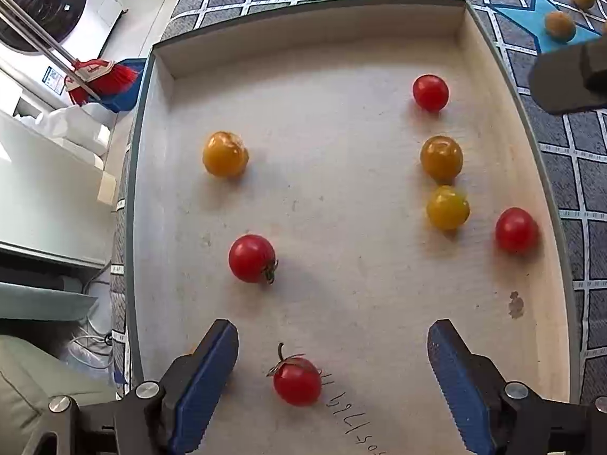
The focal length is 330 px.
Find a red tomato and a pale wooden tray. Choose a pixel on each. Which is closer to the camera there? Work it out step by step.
Red tomato: pixel (253, 262), depth ~ 14.8 cm
Pale wooden tray: pixel (313, 84), depth ~ 18.8 cm
Compare the depths: 14.8 < 18.8
Closer: red tomato
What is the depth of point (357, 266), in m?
0.16
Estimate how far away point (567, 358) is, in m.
0.12
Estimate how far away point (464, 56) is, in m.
0.19
